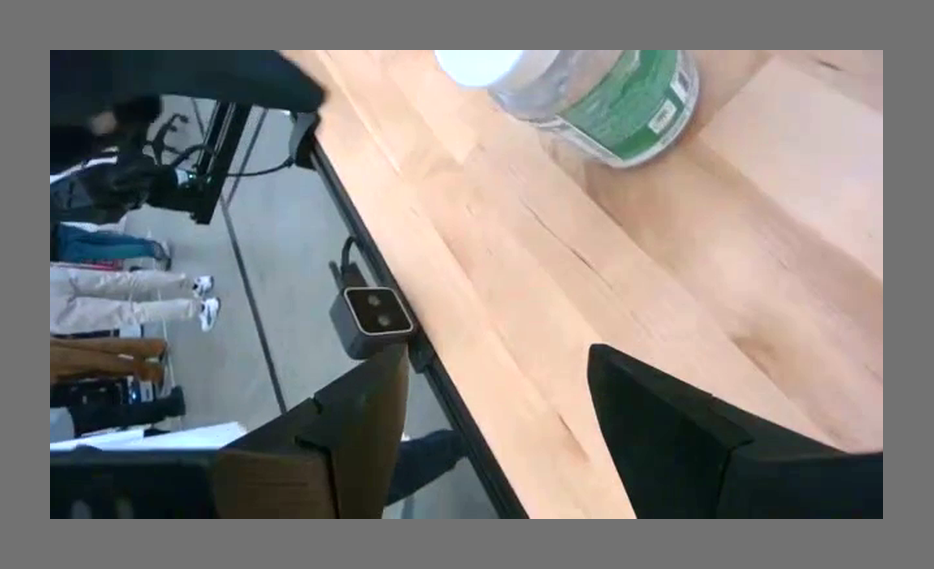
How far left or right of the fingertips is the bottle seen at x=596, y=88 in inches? 1.4 in right.
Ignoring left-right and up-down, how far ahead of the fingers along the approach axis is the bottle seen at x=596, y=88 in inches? About 2.5 in.
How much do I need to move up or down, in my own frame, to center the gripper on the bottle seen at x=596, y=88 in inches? 2.7 in up.
